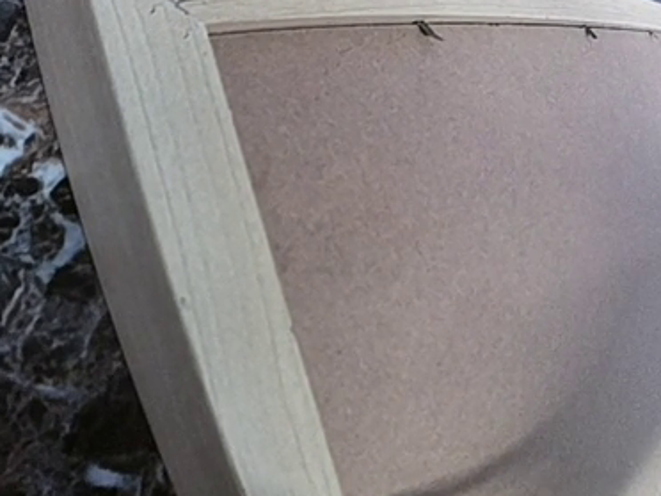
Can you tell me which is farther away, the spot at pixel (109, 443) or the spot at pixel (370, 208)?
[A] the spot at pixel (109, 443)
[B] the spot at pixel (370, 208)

[B]

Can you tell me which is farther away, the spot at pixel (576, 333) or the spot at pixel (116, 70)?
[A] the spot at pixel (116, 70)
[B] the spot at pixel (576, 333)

[B]

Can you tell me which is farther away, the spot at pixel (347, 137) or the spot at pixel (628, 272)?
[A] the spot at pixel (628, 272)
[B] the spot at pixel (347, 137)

[A]

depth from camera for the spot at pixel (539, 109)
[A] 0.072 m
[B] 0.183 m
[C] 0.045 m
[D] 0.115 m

[B]

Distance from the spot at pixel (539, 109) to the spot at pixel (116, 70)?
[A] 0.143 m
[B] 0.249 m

[A]

